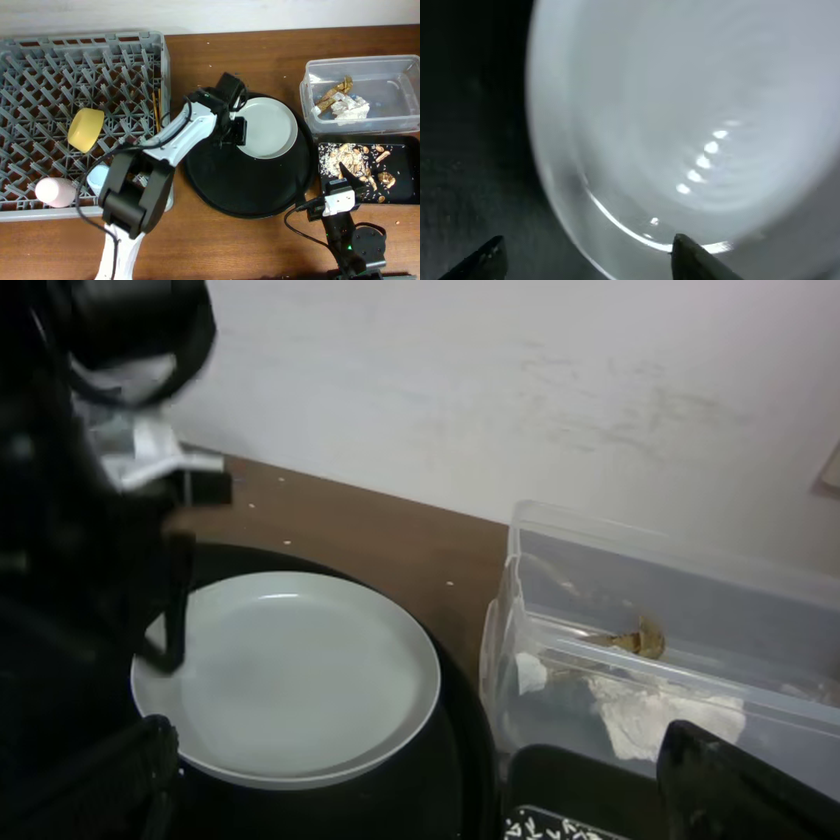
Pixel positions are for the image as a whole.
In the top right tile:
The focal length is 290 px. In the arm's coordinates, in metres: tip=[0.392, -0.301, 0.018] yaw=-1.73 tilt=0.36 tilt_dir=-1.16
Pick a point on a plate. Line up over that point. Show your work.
Plate: at (707, 122)
Spot straight below the gripper: (584, 241)
Error right in the image ≈ 0.056 m
Error up in the image ≈ 0.037 m
Image right, in the arm's axes = (cos(yaw), sin(yaw)) = (cos(-1.73), sin(-1.73)) = (-0.159, -0.987)
Image up, in the arm's axes = (-sin(yaw), cos(yaw)) = (0.987, -0.159)
Move = error right × image right + error up × image up = 0.056 × (-0.159, -0.987) + 0.037 × (0.987, -0.159) = (0.028, -0.061) m
New position = tip + move = (0.392, -0.301) + (0.028, -0.061) = (0.420, -0.362) m
Distance to move = √(0.028² + (-0.061)²) = 0.067 m
Lined up before the move (within 0.02 m)? 0.067 ≥ 0.02, so no
